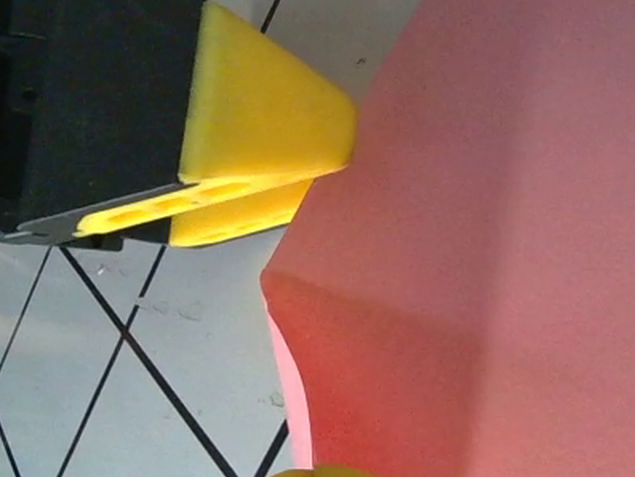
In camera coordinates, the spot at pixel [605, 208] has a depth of 13.3cm.
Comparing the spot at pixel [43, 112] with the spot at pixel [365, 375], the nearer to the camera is the spot at pixel [43, 112].
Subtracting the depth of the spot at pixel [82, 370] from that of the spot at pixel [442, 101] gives -10.8cm.
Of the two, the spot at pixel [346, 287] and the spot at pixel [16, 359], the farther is the spot at pixel [16, 359].
